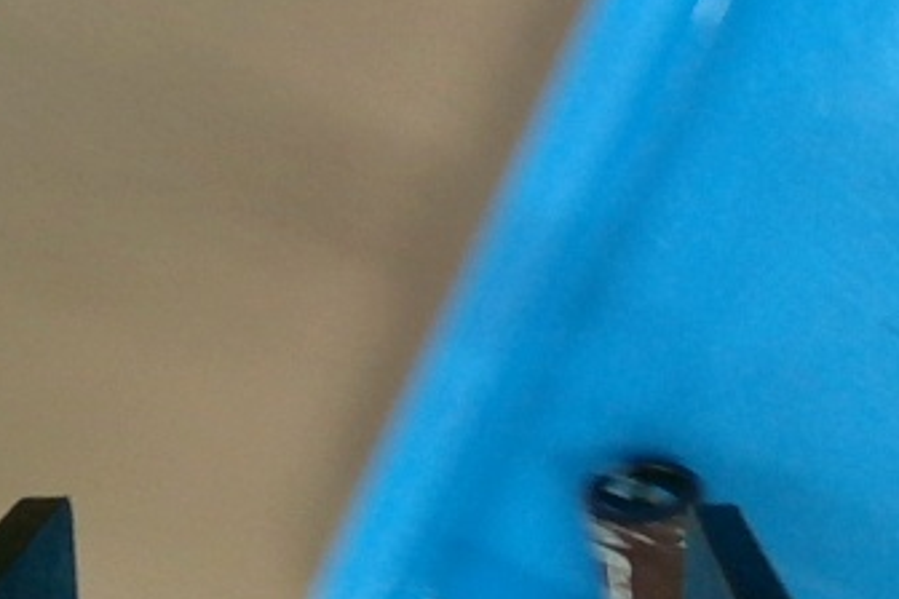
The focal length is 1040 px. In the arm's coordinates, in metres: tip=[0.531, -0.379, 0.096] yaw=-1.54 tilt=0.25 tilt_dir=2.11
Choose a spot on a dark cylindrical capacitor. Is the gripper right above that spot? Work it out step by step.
Dark cylindrical capacitor: at (640, 504)
Going straight down, the gripper lands at: (468, 377)
Offset right in the picture ≈ 0.038 m
Offset up in the picture ≈ -0.034 m
Picture right, in the arm's axes = (cos(yaw), sin(yaw)) = (cos(-1.54), sin(-1.54)) = (0.031, -1.000)
Picture up, in the arm's axes = (-sin(yaw), cos(yaw)) = (1.000, 0.031)
Move = offset right × picture right + offset up × picture up = 0.038 × (0.031, -1.000) + (-0.034) × (1.000, 0.031) = (-0.033, -0.039) m
New position = tip + move = (0.531, -0.379) + (-0.033, -0.039) = (0.498, -0.418) m
Length of the move = √((-0.033)² + (-0.039)²) = 0.051 m
Lined up (within 0.02 m)? 0.051 ≥ 0.02, so no
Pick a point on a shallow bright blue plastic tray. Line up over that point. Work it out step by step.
Shallow bright blue plastic tray: at (892, 223)
Going straight down, the gripper lands at: (468, 377)
Offset right in the picture ≈ 0.092 m
Offset up in the picture ≈ 0.032 m
Picture right, in the arm's axes = (cos(yaw), sin(yaw)) = (cos(-1.54), sin(-1.54)) = (0.031, -1.000)
Picture up, in the arm's axes = (-sin(yaw), cos(yaw)) = (1.000, 0.031)
Move = offset right × picture right + offset up × picture up = 0.092 × (0.031, -1.000) + 0.032 × (1.000, 0.031) = (0.035, -0.091) m
New position = tip + move = (0.531, -0.379) + (0.035, -0.091) = (0.566, -0.470) m
Length of the move = √(0.035² + (-0.091)²) = 0.097 m
Lined up already (within 0.02 m)? 0.097 ≥ 0.02, so no
